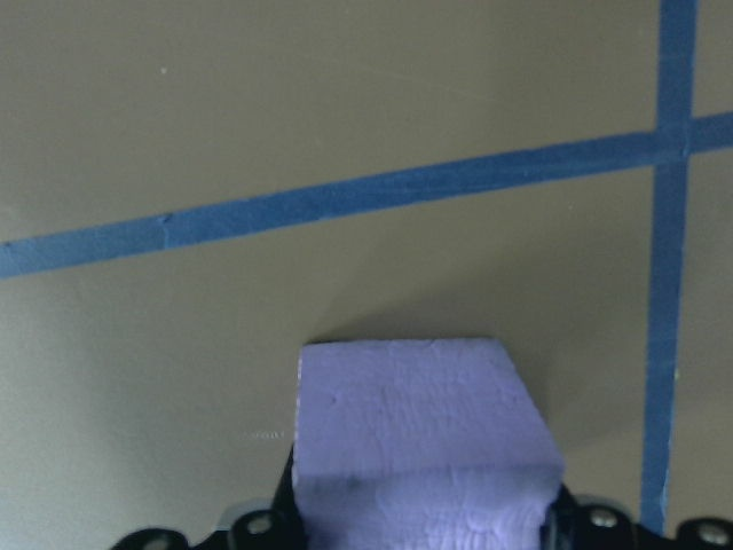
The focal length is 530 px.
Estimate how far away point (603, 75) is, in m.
0.14
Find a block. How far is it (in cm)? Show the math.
Pixel: (426, 452)
Endpoints: (294, 444), (554, 444)
Span in the image = 554 - 294 = 260 px
Physical span ≈ 5.8 cm
Distance from the camera = focal length * physical span / span in the image = 530 * 5.8 / 260 = 11.8 cm
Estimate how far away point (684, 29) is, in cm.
13.5
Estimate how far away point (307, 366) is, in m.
0.15
